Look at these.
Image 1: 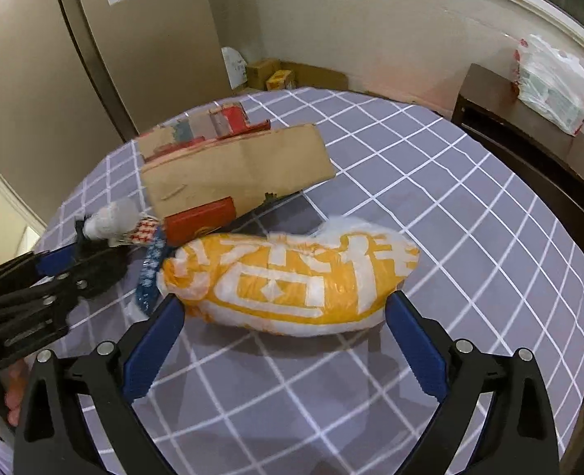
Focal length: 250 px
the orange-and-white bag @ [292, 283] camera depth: 4.0 in
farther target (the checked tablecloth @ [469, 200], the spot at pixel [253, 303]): the checked tablecloth @ [469, 200]
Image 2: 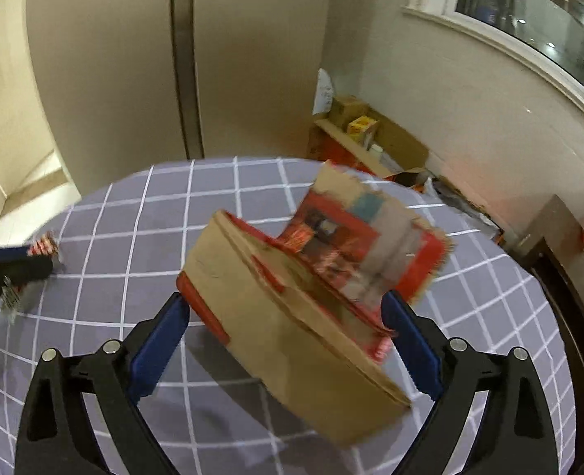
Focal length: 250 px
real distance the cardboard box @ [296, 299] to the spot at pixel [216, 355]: 2.7 in
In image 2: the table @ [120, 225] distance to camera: 6.2 in
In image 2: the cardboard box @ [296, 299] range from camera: 3.1 in
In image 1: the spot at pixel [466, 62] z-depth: 21.3 in
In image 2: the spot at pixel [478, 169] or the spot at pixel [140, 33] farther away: the spot at pixel [478, 169]
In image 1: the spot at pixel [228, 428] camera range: 4.0 in
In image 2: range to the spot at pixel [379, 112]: 40.4 in
